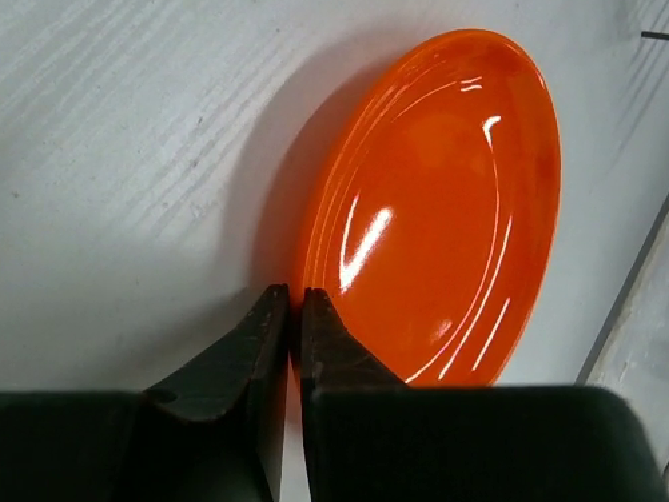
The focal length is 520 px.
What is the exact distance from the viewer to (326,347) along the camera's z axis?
0.097 meters

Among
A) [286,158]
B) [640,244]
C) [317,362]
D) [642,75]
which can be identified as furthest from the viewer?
[640,244]

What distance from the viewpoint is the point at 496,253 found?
222 mm

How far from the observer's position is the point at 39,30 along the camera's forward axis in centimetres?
9.4

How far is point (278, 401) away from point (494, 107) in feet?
0.453

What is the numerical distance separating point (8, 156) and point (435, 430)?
9.7 centimetres

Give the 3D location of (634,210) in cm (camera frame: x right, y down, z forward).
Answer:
(20.6, -2.8, 36.3)

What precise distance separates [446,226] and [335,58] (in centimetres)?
7.8

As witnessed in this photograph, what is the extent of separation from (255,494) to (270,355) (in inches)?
1.01

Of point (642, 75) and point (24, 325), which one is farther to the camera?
point (642, 75)

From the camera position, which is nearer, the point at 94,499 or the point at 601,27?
the point at 94,499

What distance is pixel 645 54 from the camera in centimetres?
30.5

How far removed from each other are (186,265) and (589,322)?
0.308 metres

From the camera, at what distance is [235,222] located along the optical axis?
0.136m

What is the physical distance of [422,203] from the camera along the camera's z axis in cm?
18.2

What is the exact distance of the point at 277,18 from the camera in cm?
12.9

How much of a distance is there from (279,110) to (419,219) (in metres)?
0.069

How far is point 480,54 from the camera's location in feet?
0.574

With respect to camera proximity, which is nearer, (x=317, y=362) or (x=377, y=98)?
(x=317, y=362)

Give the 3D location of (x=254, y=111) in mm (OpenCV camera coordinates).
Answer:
(-20, -36, 132)

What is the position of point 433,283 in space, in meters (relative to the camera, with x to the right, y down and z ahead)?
(0.037, 0.012, 0.198)

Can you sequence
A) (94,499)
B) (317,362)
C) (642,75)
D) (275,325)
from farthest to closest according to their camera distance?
(642,75)
(275,325)
(317,362)
(94,499)

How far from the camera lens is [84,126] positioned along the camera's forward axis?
0.342 ft
